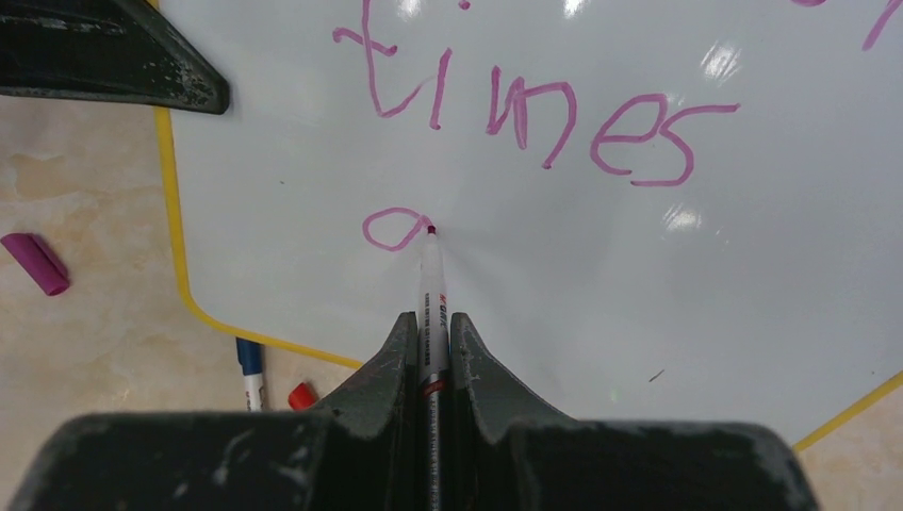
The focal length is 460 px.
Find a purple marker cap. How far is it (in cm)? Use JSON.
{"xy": [27, 245], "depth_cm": 26.1}
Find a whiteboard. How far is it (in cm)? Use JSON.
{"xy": [678, 261], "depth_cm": 19.1}
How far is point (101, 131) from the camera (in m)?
0.281
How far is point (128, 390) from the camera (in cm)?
26.3
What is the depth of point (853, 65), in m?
0.142
